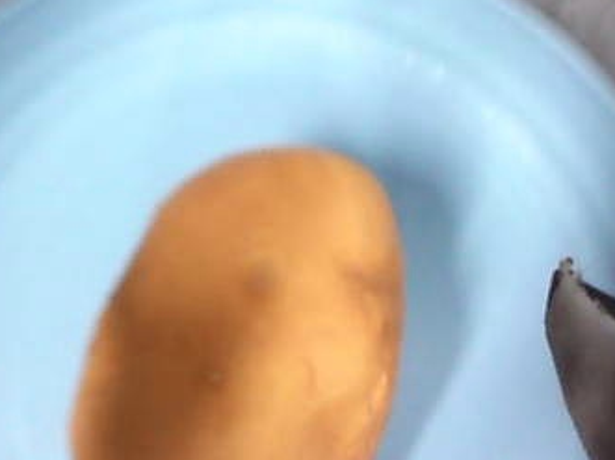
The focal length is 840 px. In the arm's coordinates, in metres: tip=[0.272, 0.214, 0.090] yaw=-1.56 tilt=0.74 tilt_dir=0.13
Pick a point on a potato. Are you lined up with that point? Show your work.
Potato: pixel (240, 373)
Where the gripper would land, going straight down: (267, 309)
Error right in the picture ≈ -0.004 m
Error up in the picture ≈ -0.011 m
Picture right, in the arm's axes = (cos(yaw), sin(yaw)) = (cos(-1.56), sin(-1.56)) = (0.011, -1.000)
Picture up, in the arm's axes = (-sin(yaw), cos(yaw)) = (1.000, 0.011)
Move = error right × picture right + error up × picture up = -0.004 × (0.011, -1.000) + (-0.011) × (1.000, 0.011) = (-0.011, 0.004) m
New position = tip + move = (0.272, 0.214) + (-0.011, 0.004) = (0.261, 0.218) m
Length of the move = √((-0.011)² + 0.004²) = 0.012 m
Lined up (within 0.02 m)? 0.012 < 0.02, so yes
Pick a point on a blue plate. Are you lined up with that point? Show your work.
Blue plate: pixel (175, 49)
Where the gripper would land, going straight down: (267, 309)
Error right in the picture ≈ -0.028 m
Error up in the picture ≈ 0.074 m
Picture right, in the arm's axes = (cos(yaw), sin(yaw)) = (cos(-1.56), sin(-1.56)) = (0.011, -1.000)
Picture up, in the arm's axes = (-sin(yaw), cos(yaw)) = (1.000, 0.011)
Move = error right × picture right + error up × picture up = -0.028 × (0.011, -1.000) + 0.074 × (1.000, 0.011) = (0.074, 0.029) m
New position = tip + move = (0.272, 0.214) + (0.074, 0.029) = (0.346, 0.243) m
Length of the move = √(0.074² + 0.029²) = 0.079 m
Lined up (within 0.02 m)? 0.079 ≥ 0.02, so no
